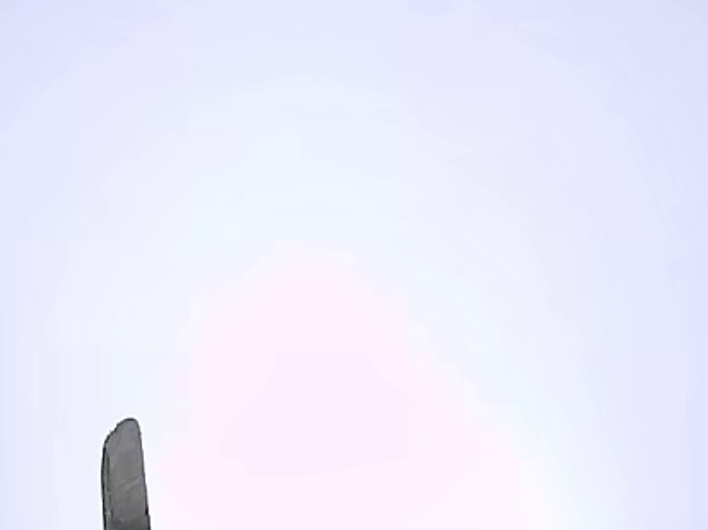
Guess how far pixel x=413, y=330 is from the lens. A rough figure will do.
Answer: 12 inches
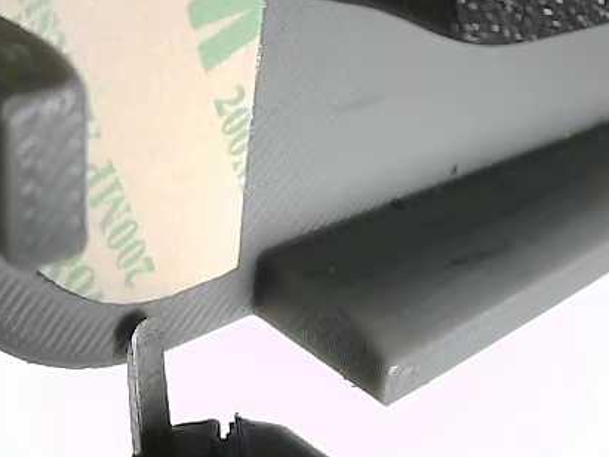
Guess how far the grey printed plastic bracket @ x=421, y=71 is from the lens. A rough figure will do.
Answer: 5 inches
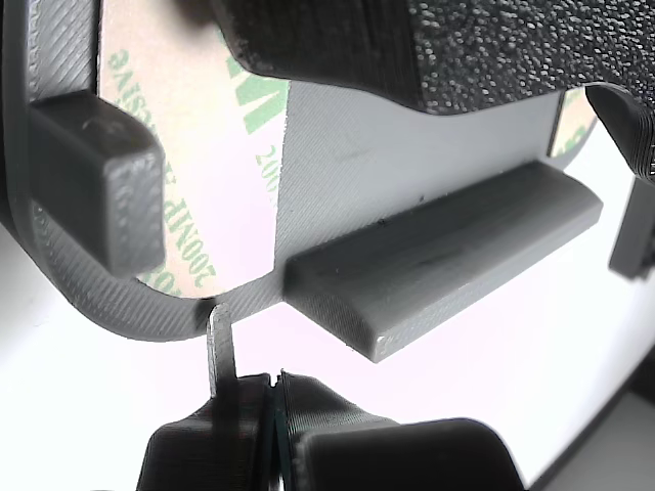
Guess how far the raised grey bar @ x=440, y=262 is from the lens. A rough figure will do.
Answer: 5 inches
